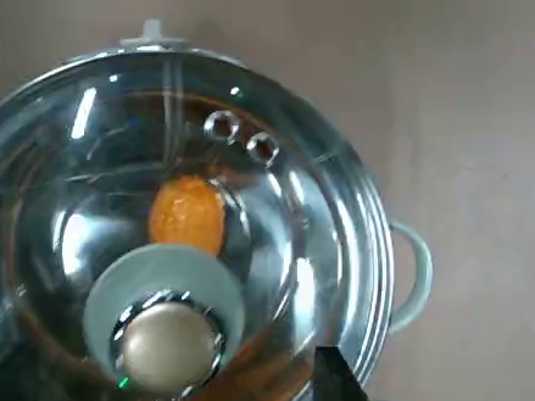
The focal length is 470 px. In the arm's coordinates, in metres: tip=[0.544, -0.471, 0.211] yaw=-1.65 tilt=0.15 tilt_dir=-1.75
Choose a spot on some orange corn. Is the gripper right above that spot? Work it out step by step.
Orange corn: pixel (185, 213)
Where the gripper would land: (176, 342)
Gap right in the picture ≈ 0.015 m
Gap up in the picture ≈ 0.024 m
Picture right, in the arm's axes = (cos(yaw), sin(yaw)) = (cos(-1.65), sin(-1.65)) = (-0.079, -0.997)
Picture up, in the arm's axes = (-sin(yaw), cos(yaw)) = (0.997, -0.079)
Move = gap right × picture right + gap up × picture up = 0.015 × (-0.079, -0.997) + 0.024 × (0.997, -0.079) = (0.023, -0.017) m
New position = tip + move = (0.544, -0.471) + (0.023, -0.017) = (0.567, -0.488) m
Length of the move = √(0.023² + (-0.017)²) = 0.029 m
Lined up (within 0.02 m)? 0.029 ≥ 0.02, so no
